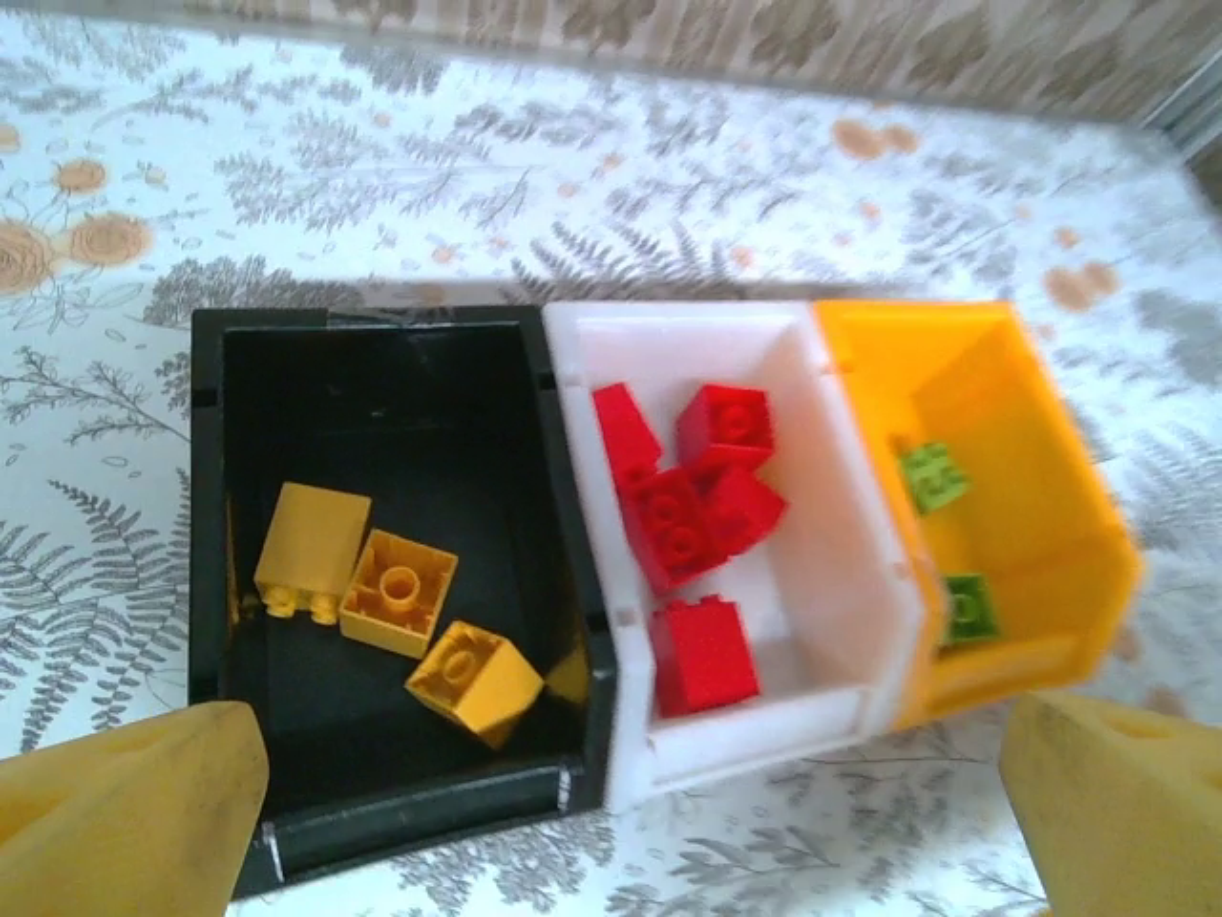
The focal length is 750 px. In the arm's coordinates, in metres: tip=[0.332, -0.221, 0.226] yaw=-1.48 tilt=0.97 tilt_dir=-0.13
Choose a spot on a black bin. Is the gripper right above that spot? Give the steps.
Black bin: pixel (430, 411)
Where the gripper would land: (471, 806)
Gap right in the image ≈ -0.027 m
Gap up in the image ≈ 0.157 m
Image right, in the arm's axes = (cos(yaw), sin(yaw)) = (cos(-1.48), sin(-1.48)) = (0.091, -0.996)
Image up, in the arm's axes = (-sin(yaw), cos(yaw)) = (0.996, 0.091)
Move = gap right × image right + gap up × image up = -0.027 × (0.091, -0.996) + 0.157 × (0.996, 0.091) = (0.154, 0.041) m
Goal = tip + move = (0.332, -0.221) + (0.154, 0.041) = (0.486, -0.180) m
Distance to move = √(0.154² + 0.041²) = 0.159 m
Lined up (within 0.02 m)? 0.159 ≥ 0.02, so no
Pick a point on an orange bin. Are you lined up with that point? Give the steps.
Orange bin: pixel (1022, 469)
Where the gripper would land: (471, 806)
Gap right in the image ≈ 0.252 m
Gap up in the image ≈ 0.149 m
Image right, in the arm's axes = (cos(yaw), sin(yaw)) = (cos(-1.48), sin(-1.48)) = (0.091, -0.996)
Image up, in the arm's axes = (-sin(yaw), cos(yaw)) = (0.996, 0.091)
Move = gap right × image right + gap up × image up = 0.252 × (0.091, -0.996) + 0.149 × (0.996, 0.091) = (0.171, -0.237) m
Goal = tip + move = (0.332, -0.221) + (0.171, -0.237) = (0.503, -0.458) m
Distance to move = √(0.171² + (-0.237)²) = 0.292 m
Lined up (within 0.02 m)? 0.292 ≥ 0.02, so no
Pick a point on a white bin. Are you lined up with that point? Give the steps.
White bin: pixel (841, 554)
Where the gripper would land: (471, 806)
Gap right in the image ≈ 0.140 m
Gap up in the image ≈ 0.093 m
Image right, in the arm's axes = (cos(yaw), sin(yaw)) = (cos(-1.48), sin(-1.48)) = (0.091, -0.996)
Image up, in the arm's axes = (-sin(yaw), cos(yaw)) = (0.996, 0.091)
Move = gap right × image right + gap up × image up = 0.140 × (0.091, -0.996) + 0.093 × (0.996, 0.091) = (0.105, -0.131) m
Goal = tip + move = (0.332, -0.221) + (0.105, -0.131) = (0.437, -0.352) m
Distance to move = √(0.105² + (-0.131)²) = 0.168 m
Lined up (within 0.02 m)? 0.168 ≥ 0.02, so no
